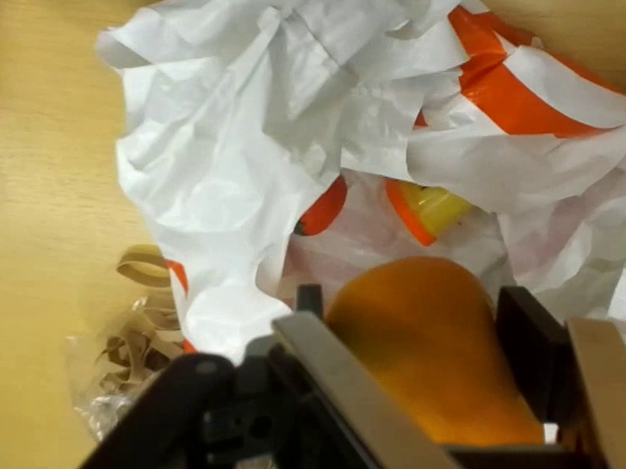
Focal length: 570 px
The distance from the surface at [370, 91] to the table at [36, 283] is 0.378 metres.
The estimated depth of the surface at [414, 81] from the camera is 0.272 metres.
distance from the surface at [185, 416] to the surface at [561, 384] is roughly 0.087 metres
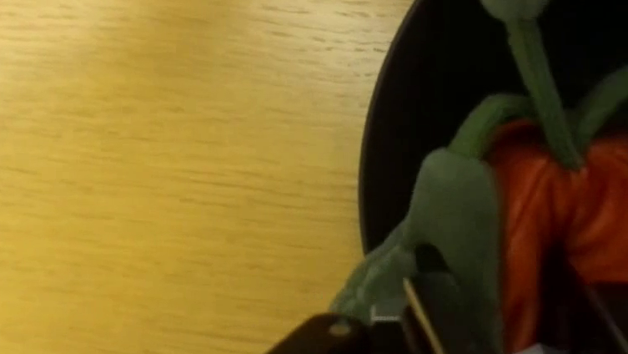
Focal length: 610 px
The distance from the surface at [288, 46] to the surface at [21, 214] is 0.114 metres.
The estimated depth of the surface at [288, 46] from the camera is 0.230 metres.
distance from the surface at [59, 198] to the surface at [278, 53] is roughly 0.095 metres
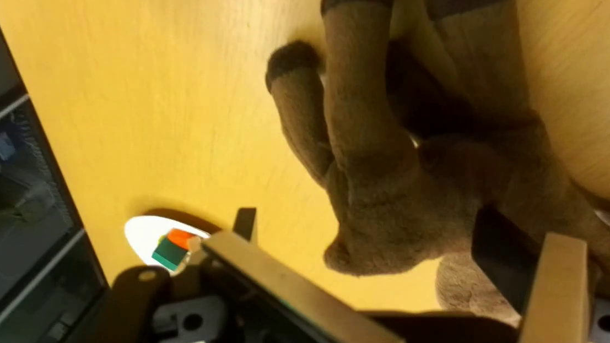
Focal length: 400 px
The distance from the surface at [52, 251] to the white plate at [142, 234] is 3.056 metres.
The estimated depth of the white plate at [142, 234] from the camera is 0.500 metres.
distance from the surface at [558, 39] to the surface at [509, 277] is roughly 0.100 metres
